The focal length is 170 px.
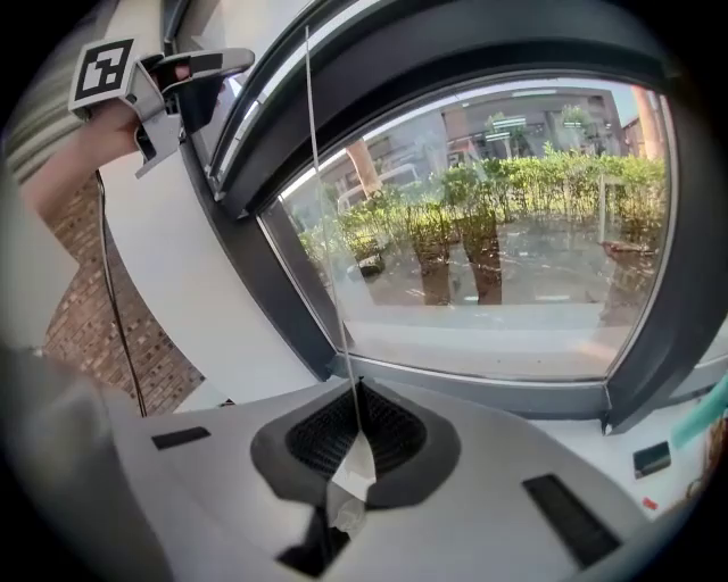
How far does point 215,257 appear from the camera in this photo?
0.369 metres

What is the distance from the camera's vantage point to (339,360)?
62.3cm

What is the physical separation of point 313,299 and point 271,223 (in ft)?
0.918

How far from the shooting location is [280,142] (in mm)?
187

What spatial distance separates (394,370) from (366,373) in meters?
0.098

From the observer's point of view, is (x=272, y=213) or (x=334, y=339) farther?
(x=334, y=339)

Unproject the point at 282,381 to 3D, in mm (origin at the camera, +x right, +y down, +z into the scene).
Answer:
(-277, 302, 519)

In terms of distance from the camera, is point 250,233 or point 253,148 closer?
point 253,148

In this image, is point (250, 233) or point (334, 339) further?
point (334, 339)

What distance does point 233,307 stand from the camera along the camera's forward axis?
0.408 m

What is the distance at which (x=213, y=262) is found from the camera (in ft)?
1.196

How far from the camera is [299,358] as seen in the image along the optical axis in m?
0.559

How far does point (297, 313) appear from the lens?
0.537 meters

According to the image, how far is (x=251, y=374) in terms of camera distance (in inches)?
17.32

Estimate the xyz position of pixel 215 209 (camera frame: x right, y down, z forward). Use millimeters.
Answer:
(-381, -216, 335)

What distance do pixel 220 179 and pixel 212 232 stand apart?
142 millimetres

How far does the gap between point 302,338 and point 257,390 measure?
0.744 feet

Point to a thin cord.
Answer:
(327, 226)
